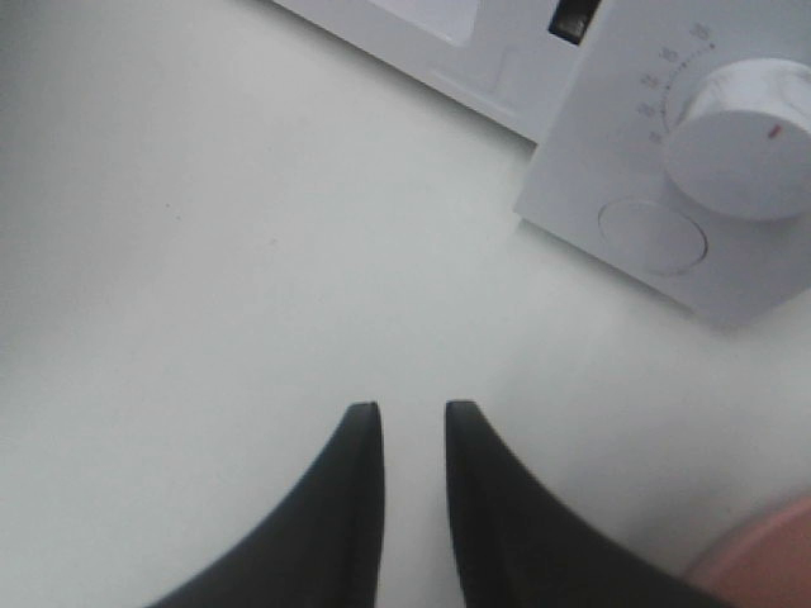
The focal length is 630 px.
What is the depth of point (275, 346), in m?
0.231
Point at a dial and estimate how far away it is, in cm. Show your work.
Position in the image: (741, 141)
Edge pixels: (736, 61), (736, 217)
Apparent size = 217 − 61 = 156 px
Physical size ≈ 3.8 cm
Depth = focal length × physical size ÷ apparent size = 630 × 3.8 ÷ 156 = 15.3 cm
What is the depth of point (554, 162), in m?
0.205
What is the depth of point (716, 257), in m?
0.201
